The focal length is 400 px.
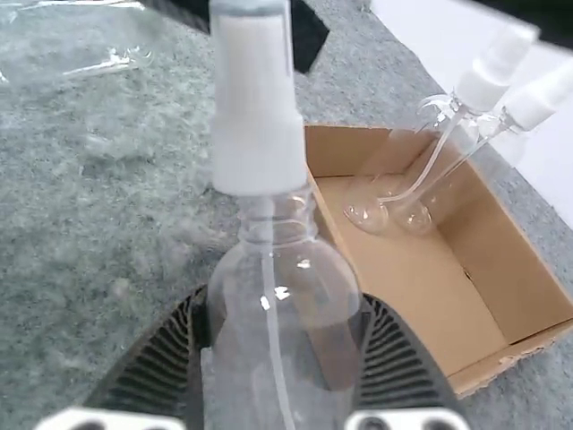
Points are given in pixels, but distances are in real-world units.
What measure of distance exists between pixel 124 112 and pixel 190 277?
0.12m

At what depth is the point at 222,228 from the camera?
23.3cm

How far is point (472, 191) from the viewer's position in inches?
11.28

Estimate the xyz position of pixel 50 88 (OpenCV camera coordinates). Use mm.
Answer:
(-141, -73, 233)

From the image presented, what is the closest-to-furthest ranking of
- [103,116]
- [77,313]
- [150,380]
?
[150,380], [77,313], [103,116]

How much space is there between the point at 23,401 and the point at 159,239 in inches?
3.52

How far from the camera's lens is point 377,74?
427mm

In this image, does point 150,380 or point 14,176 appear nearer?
point 150,380

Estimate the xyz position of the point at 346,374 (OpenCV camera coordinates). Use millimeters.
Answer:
(15, 45, 115)

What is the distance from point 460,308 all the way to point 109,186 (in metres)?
0.24

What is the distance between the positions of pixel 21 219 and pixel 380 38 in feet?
1.42

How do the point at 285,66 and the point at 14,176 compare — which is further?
the point at 14,176

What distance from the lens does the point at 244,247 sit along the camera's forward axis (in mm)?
113

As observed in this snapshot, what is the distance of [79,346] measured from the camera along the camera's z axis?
169mm

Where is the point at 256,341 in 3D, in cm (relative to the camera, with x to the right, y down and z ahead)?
(-1.0, 3.4, 11.0)

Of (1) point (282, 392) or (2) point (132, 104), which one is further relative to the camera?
(2) point (132, 104)

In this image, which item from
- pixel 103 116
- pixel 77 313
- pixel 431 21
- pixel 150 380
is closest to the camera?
pixel 150 380

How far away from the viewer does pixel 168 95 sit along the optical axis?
27.3cm

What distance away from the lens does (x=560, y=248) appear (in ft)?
1.27

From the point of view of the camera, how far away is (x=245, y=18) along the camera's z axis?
0.09 meters

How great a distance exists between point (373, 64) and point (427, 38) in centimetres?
9.9

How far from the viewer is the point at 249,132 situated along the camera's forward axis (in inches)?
3.62

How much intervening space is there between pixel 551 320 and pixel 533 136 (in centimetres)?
24.6
